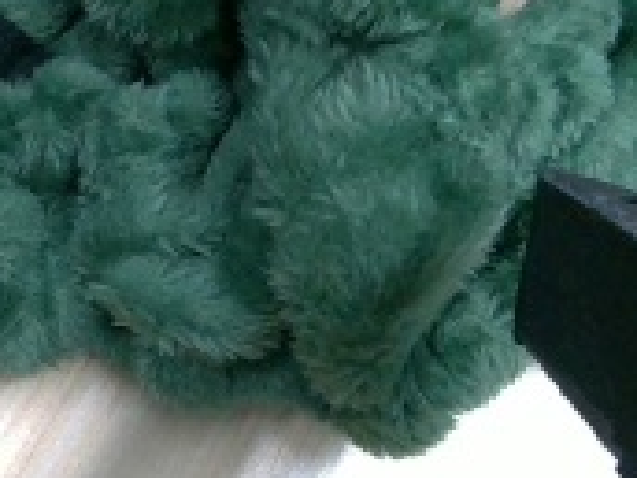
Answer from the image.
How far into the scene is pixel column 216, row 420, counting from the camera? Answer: 5.9 in.
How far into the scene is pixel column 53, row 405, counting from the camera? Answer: 5.5 in.
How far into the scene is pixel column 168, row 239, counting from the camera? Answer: 4.8 in.
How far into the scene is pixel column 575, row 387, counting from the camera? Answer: 3.7 in.
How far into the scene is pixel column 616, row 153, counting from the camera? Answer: 5.6 in.
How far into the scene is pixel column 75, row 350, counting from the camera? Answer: 5.3 in.
